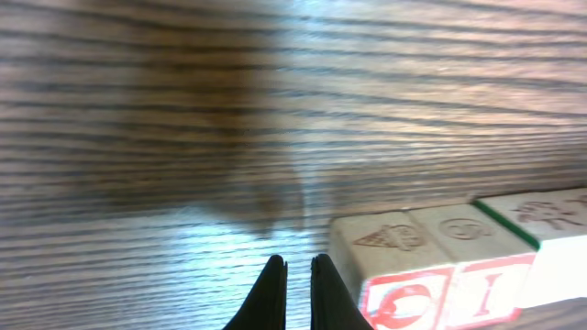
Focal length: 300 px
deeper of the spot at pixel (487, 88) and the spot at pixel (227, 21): spot at pixel (487, 88)
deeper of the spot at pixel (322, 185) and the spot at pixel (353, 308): spot at pixel (322, 185)
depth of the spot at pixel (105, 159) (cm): 8.4
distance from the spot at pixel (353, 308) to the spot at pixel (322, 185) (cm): 4.6
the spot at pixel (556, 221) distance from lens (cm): 10.4
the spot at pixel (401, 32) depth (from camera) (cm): 8.7
